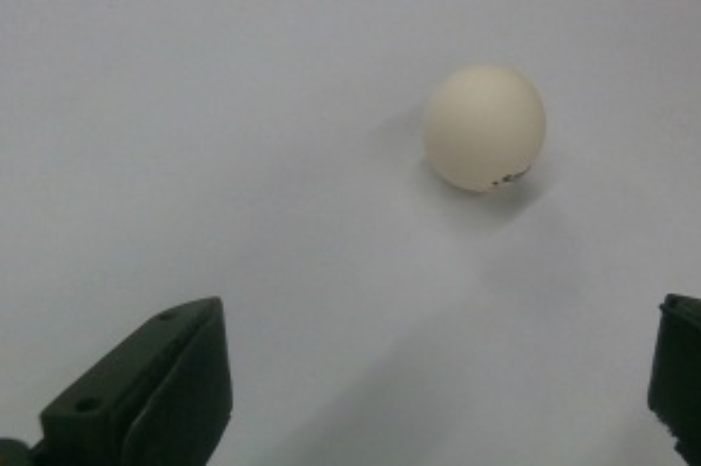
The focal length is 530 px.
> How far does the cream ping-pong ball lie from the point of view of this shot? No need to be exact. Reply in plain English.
Close to 16 cm.
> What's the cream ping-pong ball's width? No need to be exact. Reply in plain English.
I'd put it at 4 cm.
